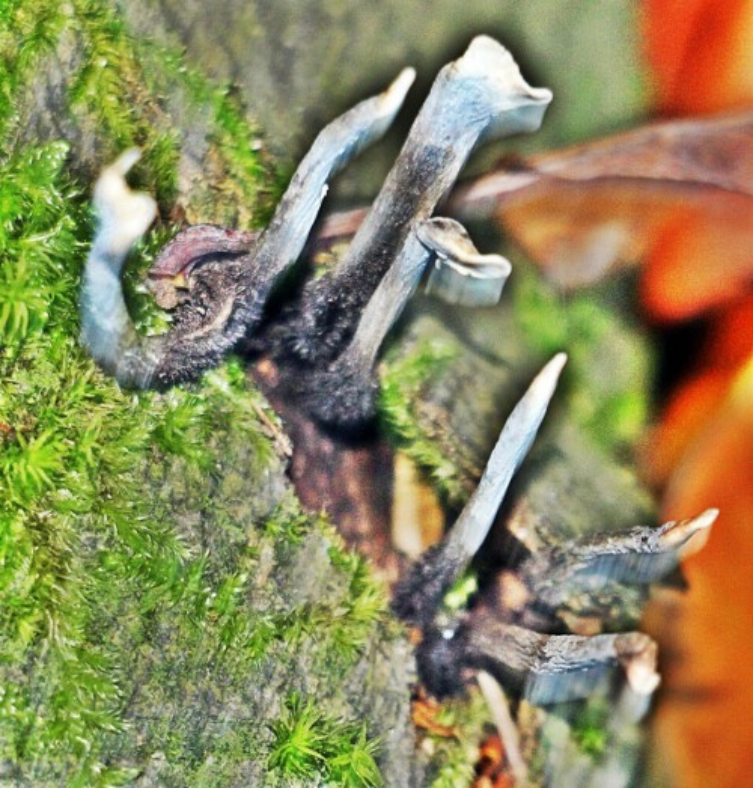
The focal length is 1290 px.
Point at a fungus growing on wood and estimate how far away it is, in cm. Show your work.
Location: (353, 348)
Edge pixels: (136, 154), (637, 692)
Apparent size = √((637 − 136)² + (692 − 154)²) = 735 px
True size ≈ 6.4 cm
Distance from the camera = focal length × true size / apparent size = 1290 × 6.4 / 735 = 11.2 cm
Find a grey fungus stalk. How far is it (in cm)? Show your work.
Location: (211, 259)
Edge pixels: (91, 353), (413, 79)
Apparent size = √((413 − 91)² + (353 − 79)²) = 423 px
True size ≈ 3.6 cm
Distance from the camera = focal length × true size / apparent size = 1290 × 3.6 / 423 = 11.0 cm
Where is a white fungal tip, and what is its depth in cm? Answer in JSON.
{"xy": [121, 207], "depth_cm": 9.6}
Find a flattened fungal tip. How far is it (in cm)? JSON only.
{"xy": [499, 68], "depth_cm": 10.9}
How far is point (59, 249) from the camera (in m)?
0.104
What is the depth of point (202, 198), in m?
0.116
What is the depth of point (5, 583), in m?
0.098
